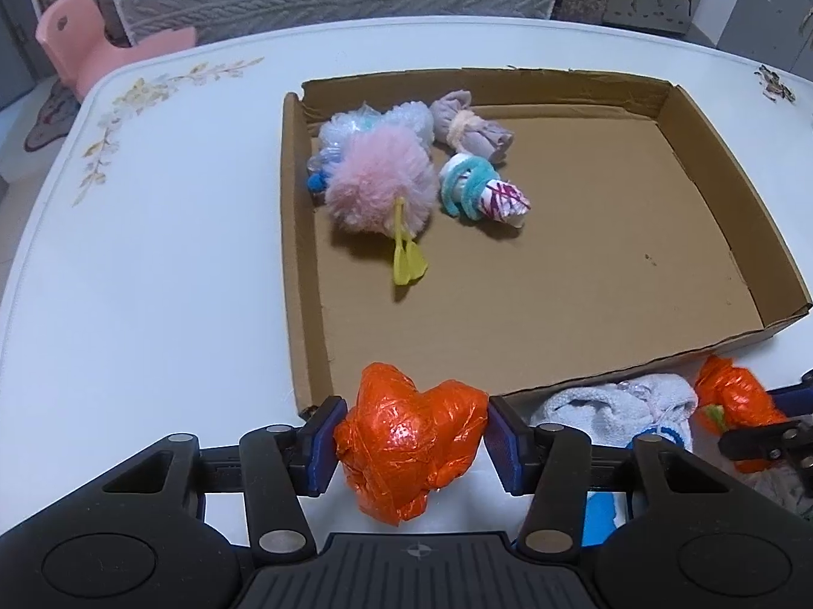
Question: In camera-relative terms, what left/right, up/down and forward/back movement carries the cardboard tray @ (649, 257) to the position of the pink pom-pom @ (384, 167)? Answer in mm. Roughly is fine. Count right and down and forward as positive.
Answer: (-178, -39, -54)

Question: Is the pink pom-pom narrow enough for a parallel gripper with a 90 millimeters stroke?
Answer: Yes.

